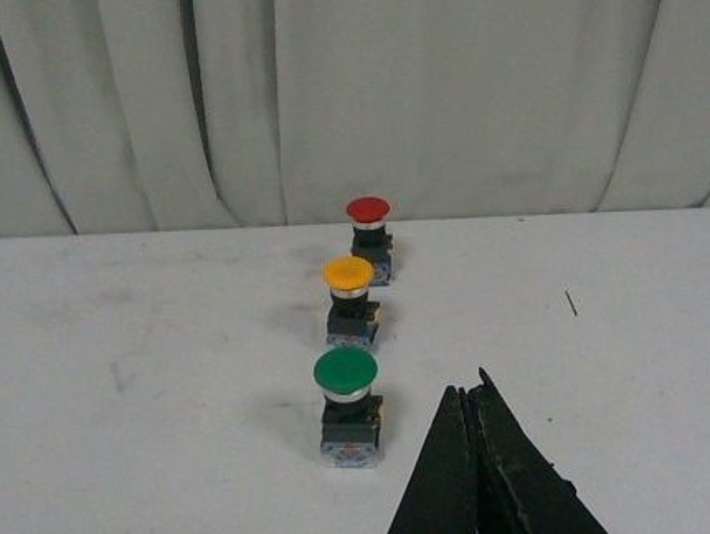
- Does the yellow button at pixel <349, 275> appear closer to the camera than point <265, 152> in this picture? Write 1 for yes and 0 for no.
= 1
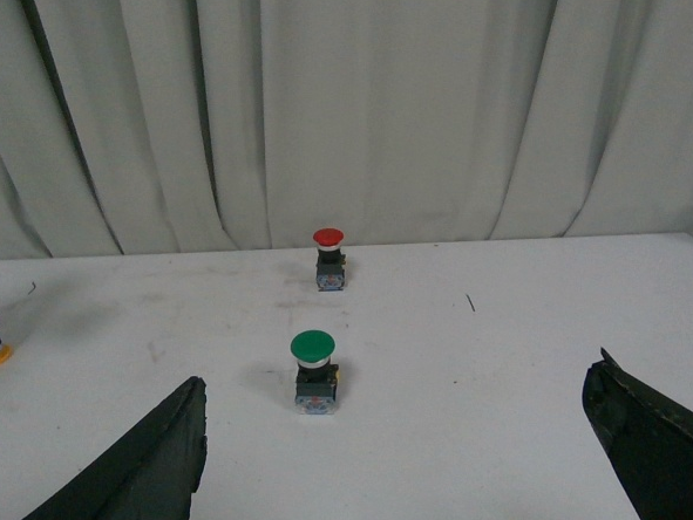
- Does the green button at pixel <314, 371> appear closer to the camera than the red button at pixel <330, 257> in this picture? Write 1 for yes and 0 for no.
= 1
